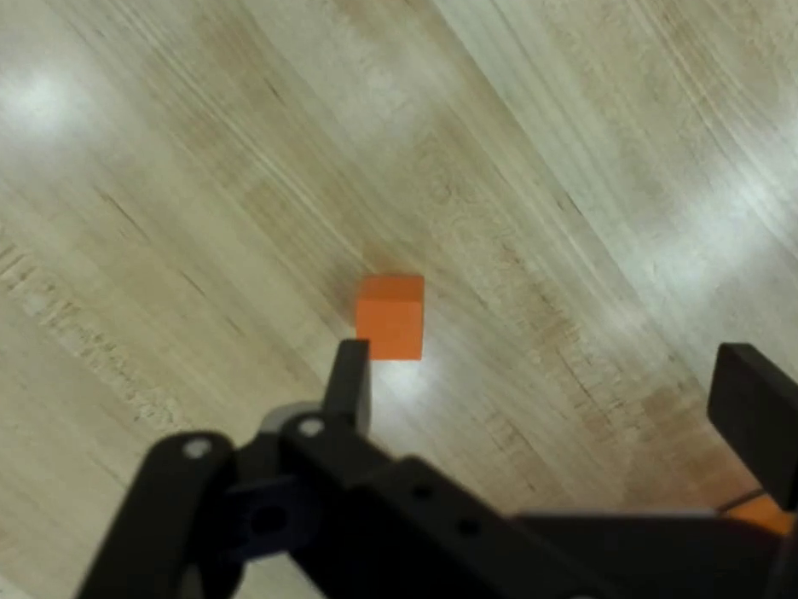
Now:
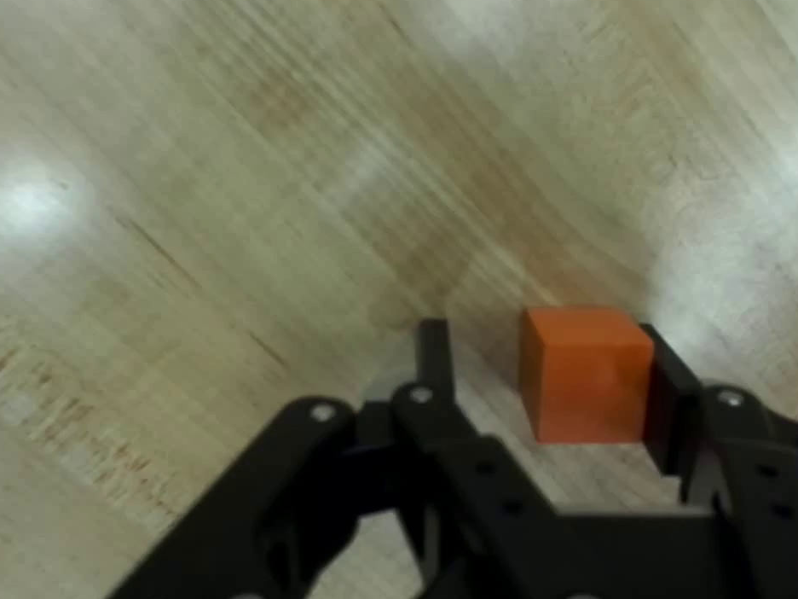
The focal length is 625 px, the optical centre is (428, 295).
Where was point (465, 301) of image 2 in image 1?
[318, 264]
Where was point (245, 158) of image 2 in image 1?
[179, 163]
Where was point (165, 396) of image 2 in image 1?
[126, 306]
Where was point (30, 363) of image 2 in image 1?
[42, 277]
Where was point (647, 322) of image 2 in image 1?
[435, 288]
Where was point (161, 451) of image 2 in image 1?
[123, 340]
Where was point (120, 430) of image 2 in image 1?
[97, 324]
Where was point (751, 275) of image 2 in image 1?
[500, 264]
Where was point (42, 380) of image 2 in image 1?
[49, 288]
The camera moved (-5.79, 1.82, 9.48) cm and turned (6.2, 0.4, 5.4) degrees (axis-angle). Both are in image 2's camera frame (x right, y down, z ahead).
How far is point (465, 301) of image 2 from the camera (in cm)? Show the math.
In image 1: (318, 264)
Lens distortion: small
With the camera's turn undone = (318, 264) rotated by (-6.2, -0.4, -5.4) degrees = (314, 342)
Parallax in x = 314 - 465 = -151 px
Pixels from centre = 314 - 428 = -114 px
Depth = (focal length * move right - pixels from centre * move ahead) / parallax = (625 * (-5.79) - (-114) * 9.48) / (-151) = (-3618.75 - (-1080.72)) / (-151) = -2538.03 / (-151) = 16.8 cm
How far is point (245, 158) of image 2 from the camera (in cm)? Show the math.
In image 1: (179, 163)
Lens distortion: small
With the camera's turn undone = (179, 163) rotated by (-6.2, -0.4, -5.4) degrees = (170, 256)
Parallax in y = 256 - 158 = 98 px
Pixels from centre = 256 - 295 = -39 px
Depth = (focal length * move down - pixels from centre * move ahead) / parallax = (625 * 1.82 - (-39) * 9.48) / 98 = (1137.5 - (-369.72)) / 98 = 1507.22 / 98 = 15.4 cm
